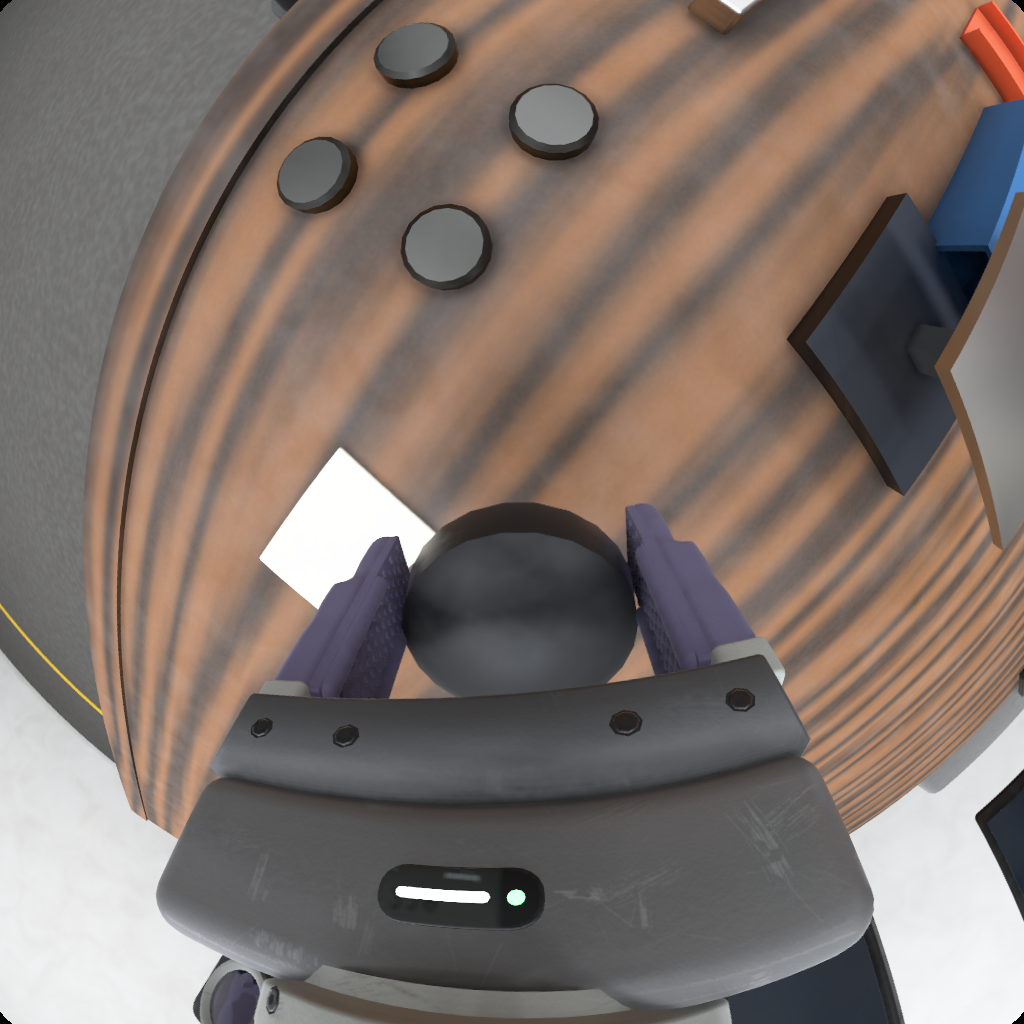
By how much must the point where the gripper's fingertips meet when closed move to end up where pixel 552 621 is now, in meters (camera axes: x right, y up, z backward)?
(0.011, -0.016, 0.031)

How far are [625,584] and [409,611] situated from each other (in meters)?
0.066

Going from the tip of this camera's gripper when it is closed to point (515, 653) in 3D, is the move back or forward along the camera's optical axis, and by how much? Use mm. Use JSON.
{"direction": "back", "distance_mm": 26}

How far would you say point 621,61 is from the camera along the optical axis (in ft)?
0.399

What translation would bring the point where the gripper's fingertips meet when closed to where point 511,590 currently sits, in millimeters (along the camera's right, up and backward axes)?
(-1, -6, 36)

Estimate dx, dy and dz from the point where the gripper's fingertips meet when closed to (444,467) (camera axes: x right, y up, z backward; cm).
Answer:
(-3.5, 3.8, -6.1)

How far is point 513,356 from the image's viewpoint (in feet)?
0.624

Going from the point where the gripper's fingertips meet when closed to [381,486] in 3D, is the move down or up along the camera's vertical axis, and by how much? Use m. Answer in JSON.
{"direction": "up", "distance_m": 0.029}

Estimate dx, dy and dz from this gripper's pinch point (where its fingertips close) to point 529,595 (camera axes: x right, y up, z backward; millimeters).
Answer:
(4, -8, 35)

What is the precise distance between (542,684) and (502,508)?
0.192 feet

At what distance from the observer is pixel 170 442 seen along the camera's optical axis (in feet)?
0.688

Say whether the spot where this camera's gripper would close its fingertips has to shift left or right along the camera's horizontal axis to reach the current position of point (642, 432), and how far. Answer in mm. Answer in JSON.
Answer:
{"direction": "right", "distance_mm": 63}

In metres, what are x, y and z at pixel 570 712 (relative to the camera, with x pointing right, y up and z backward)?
(0.009, -0.030, -0.059)

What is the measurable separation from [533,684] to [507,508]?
5.8cm

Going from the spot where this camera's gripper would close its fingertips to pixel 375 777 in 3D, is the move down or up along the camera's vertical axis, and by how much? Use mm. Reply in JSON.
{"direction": "down", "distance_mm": 22}

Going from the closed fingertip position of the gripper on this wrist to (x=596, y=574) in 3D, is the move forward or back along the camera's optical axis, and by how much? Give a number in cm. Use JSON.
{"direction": "back", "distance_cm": 3.4}

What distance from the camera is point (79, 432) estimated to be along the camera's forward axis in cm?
106.9

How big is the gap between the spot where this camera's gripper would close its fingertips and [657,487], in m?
0.101

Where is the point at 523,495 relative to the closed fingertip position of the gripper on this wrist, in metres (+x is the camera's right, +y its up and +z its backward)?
(0.005, 0.024, -0.066)

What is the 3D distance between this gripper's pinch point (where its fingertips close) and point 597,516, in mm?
83
